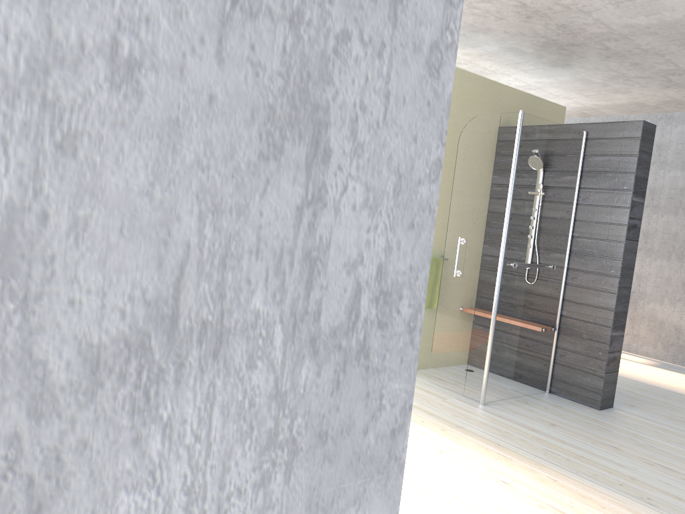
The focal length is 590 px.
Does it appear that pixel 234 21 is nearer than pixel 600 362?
Yes

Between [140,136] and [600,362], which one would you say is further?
[600,362]

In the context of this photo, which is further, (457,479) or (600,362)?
(600,362)

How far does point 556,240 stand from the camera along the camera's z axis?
451 centimetres

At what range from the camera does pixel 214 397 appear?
227mm

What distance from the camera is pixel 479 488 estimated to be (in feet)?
9.42

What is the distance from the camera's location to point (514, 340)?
434cm

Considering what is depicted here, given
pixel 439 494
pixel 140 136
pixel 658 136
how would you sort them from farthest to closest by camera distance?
1. pixel 658 136
2. pixel 439 494
3. pixel 140 136

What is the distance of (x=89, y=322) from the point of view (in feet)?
0.64

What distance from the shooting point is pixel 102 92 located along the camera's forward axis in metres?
0.19

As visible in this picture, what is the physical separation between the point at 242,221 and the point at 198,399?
69 millimetres

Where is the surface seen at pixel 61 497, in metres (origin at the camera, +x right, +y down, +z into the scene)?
(-0.09, 0.08, 0.20)

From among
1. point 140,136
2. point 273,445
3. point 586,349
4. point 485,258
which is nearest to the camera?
point 140,136

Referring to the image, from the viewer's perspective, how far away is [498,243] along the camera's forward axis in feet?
13.6

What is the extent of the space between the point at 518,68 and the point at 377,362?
230 inches

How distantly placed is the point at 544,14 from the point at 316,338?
446 centimetres

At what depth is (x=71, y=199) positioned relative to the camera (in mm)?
187

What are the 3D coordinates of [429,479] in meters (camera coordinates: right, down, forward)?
(0.43, 1.09, 2.91)

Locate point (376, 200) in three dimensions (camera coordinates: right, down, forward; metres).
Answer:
(0.02, -0.03, 0.26)

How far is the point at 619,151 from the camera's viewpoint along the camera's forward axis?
14.4 ft

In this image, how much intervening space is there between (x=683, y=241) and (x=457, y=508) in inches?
204

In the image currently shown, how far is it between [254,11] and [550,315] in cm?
471

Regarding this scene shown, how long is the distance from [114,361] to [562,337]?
4.86 meters
